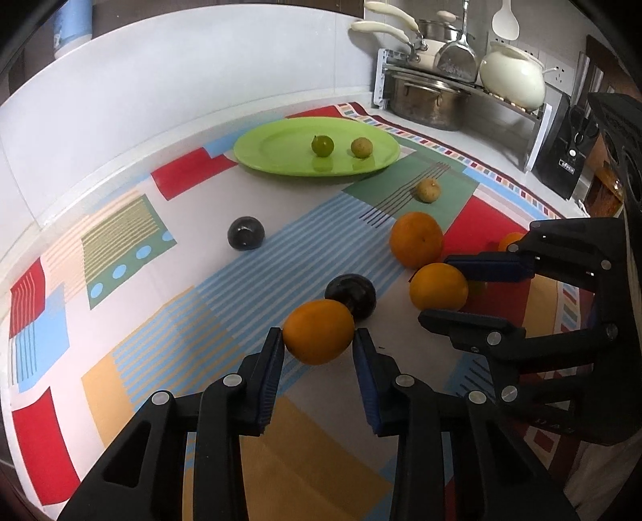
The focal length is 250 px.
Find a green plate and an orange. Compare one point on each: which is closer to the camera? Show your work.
Green plate: pixel (277, 147), depth ≈ 30.4 cm
Orange: pixel (319, 330), depth ≈ 10.8 cm
Depths: 10.8 < 30.4
Closer to the camera: orange
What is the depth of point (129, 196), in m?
0.238
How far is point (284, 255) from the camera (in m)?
0.184
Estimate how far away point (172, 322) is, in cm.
14.6
